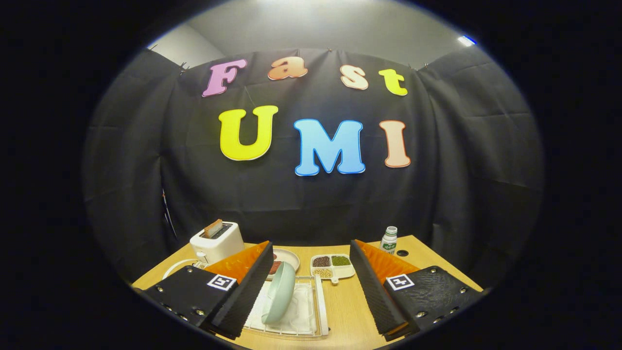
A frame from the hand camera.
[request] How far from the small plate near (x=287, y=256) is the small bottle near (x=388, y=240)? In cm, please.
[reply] 39.2 centimetres
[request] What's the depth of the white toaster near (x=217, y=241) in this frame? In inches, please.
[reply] 15.7 inches
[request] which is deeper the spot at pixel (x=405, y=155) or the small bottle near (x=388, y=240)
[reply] the spot at pixel (x=405, y=155)
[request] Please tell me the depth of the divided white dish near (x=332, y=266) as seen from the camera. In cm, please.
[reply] 50.3 centimetres
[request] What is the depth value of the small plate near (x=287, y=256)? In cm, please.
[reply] 56.6 centimetres
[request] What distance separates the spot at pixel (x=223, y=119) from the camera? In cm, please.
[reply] 68.7 centimetres
